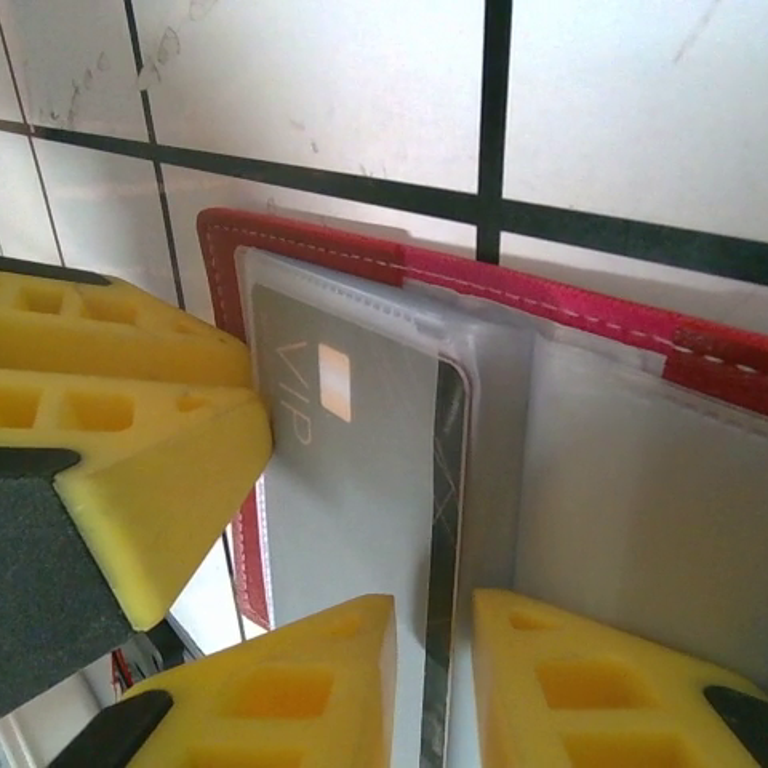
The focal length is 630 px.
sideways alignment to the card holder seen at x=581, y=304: Right: 17mm
